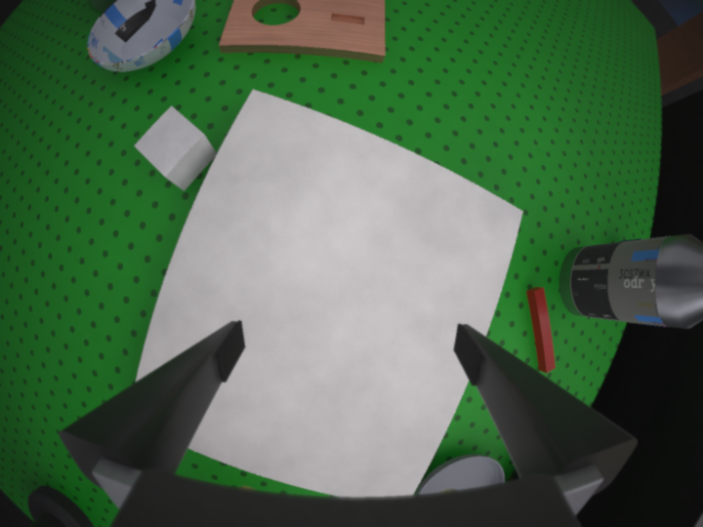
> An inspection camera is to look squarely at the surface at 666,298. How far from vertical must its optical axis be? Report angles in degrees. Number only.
90
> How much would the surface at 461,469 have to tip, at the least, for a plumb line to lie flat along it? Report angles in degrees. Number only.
90
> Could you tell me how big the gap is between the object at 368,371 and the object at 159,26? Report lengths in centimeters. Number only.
8.9
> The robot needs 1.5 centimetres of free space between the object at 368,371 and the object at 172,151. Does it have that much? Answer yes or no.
No
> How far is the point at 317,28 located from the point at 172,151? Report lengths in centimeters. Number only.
15.5
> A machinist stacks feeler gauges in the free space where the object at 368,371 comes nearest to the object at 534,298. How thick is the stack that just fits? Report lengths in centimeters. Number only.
4.3
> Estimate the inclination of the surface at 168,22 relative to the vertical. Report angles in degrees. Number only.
90
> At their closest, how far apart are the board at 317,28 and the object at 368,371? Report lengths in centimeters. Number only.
5.4
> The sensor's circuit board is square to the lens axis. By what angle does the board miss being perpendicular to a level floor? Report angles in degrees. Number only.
81
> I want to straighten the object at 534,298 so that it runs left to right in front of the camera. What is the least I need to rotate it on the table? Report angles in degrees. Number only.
74
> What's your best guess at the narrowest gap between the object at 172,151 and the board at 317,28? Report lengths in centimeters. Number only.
7.4
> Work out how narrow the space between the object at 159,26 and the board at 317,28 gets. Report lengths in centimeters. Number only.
2.9
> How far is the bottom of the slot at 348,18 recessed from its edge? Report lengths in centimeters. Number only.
0.4
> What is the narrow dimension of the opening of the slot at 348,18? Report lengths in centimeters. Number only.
1.0
